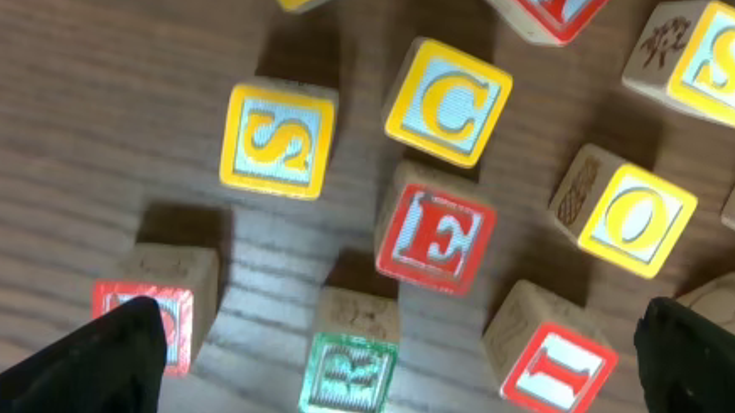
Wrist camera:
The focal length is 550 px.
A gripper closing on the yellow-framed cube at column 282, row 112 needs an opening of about 3.0 centimeters.
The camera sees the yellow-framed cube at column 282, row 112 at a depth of 15.7 centimeters.
